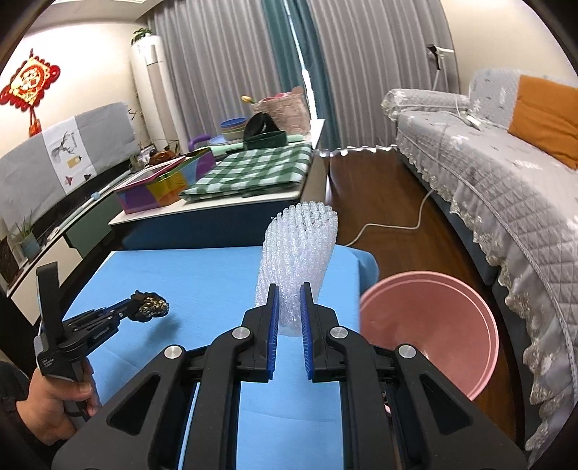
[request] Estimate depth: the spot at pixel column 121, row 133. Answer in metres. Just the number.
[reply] 1.283
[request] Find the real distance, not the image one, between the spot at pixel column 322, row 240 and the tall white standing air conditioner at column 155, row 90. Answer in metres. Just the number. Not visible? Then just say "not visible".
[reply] 2.273
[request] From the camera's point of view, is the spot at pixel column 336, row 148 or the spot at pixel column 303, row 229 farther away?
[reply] spot at pixel column 336, row 148
